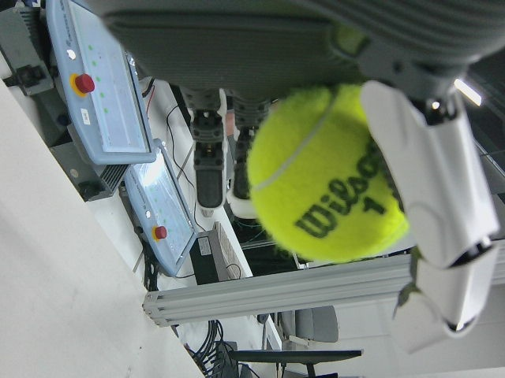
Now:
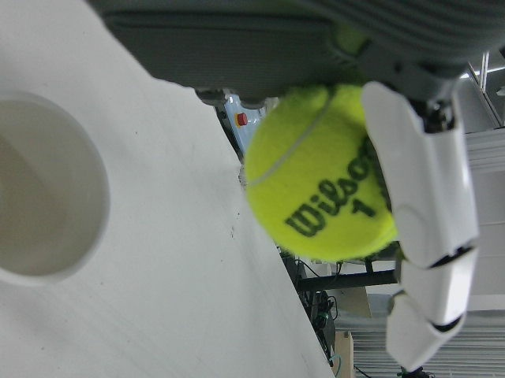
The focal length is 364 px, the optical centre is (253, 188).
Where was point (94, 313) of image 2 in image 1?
out of view
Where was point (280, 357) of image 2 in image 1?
out of view
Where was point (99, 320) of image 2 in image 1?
out of view
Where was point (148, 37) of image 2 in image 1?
on the gripper
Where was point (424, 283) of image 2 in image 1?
on the gripper
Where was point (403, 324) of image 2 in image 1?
on the gripper
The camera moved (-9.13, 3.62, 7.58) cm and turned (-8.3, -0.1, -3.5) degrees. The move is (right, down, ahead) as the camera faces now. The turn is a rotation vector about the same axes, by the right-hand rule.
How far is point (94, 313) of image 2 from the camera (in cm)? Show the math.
In image 1: out of view, so can't triangulate
Depth ≈ 31.1 cm
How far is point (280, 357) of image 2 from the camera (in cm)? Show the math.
In image 1: out of view, so can't triangulate
Depth ≈ 73.1 cm
